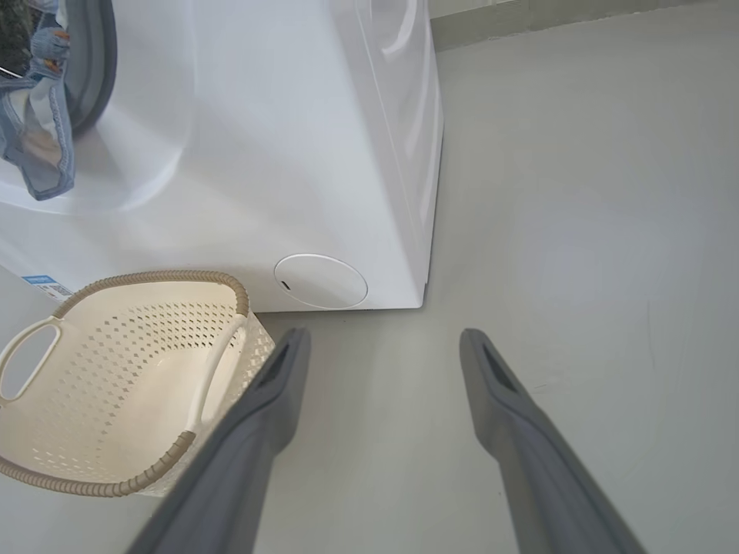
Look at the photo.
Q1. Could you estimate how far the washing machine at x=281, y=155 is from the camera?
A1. 29.5 centimetres

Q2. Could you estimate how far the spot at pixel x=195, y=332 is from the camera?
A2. 51.8 centimetres

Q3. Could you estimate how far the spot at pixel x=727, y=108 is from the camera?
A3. 50.9 centimetres

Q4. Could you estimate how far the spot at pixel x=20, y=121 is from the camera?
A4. 30.9 centimetres

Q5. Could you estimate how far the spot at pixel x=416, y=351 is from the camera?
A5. 43.4 centimetres

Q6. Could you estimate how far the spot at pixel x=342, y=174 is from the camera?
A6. 30.1 centimetres

